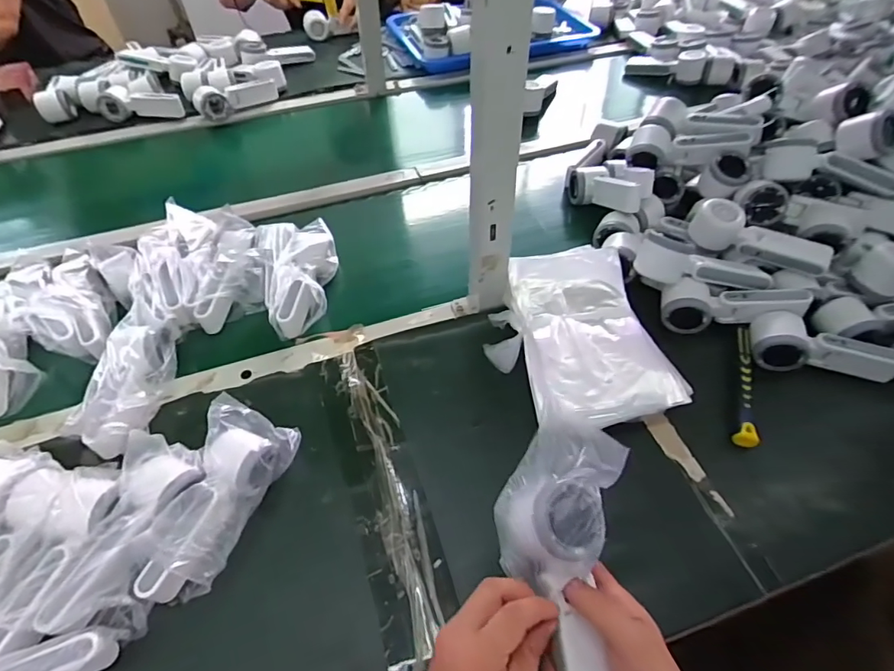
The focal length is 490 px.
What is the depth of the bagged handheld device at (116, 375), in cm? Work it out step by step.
Opposite edges: (160, 321), (93, 451)
Real span ≈ 17.2 cm
Span in pixels = √((160 − 93)² + (451 − 321)²) = 146 px
Depth = focal length × real span / span in pixels = 490 × 17.2 / 146 = 57.7 cm
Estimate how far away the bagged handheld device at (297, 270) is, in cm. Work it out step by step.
Opposite edges: (290, 223), (290, 339)
Real span ≈ 16.3 cm
Span in pixels = 339 − 223 = 116 px
Depth = focal length × real span / span in pixels = 490 × 16.3 / 116 = 68.9 cm
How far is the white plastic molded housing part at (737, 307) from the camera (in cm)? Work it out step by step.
Opposite edges: (660, 302), (812, 302)
Real span ≈ 19.0 cm
Span in pixels = 812 − 660 = 152 px
Depth = focal length × real span / span in pixels = 490 × 19.0 / 152 = 61.2 cm
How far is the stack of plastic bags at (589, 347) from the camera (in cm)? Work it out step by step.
Opposite edges: (572, 249), (619, 423)
Real span ≈ 21.8 cm
Span in pixels = √((619 − 572)² + (423 − 249)²) = 180 px
Depth = focal length × real span / span in pixels = 490 × 21.8 / 180 = 59.3 cm
